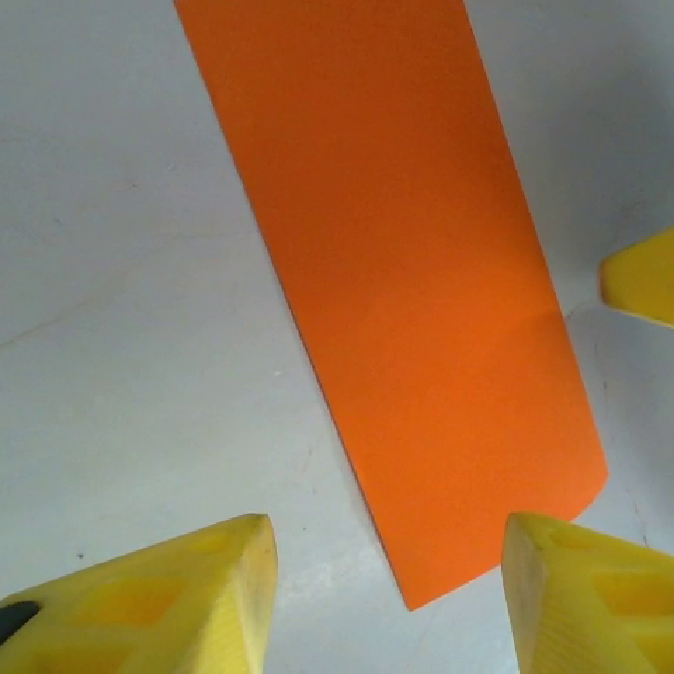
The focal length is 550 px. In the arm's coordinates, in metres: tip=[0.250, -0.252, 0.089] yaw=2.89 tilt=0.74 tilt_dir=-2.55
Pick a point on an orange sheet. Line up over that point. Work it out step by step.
Orange sheet: at (355, 106)
Going straight down, the gripper lands at: (255, 477)
Gap right in the image ≈ 0.031 m
Gap up in the image ≈ 0.115 m
Image right, in the arm's axes = (cos(yaw), sin(yaw)) = (cos(2.89), sin(2.89)) = (-0.969, 0.249)
Image up, in the arm's axes = (-sin(yaw), cos(yaw)) = (-0.249, -0.969)
Move = gap right × image right + gap up × image up = 0.031 × (-0.969, 0.249) + 0.115 × (-0.249, -0.969) = (-0.059, -0.104) m
Target = tip + move = (0.250, -0.252) + (-0.059, -0.104) = (0.191, -0.356) m
Length of the move = √((-0.059)² + (-0.104)²) = 0.120 m
Lined up before the move (within 0.02 m)? 0.120 ≥ 0.02, so no
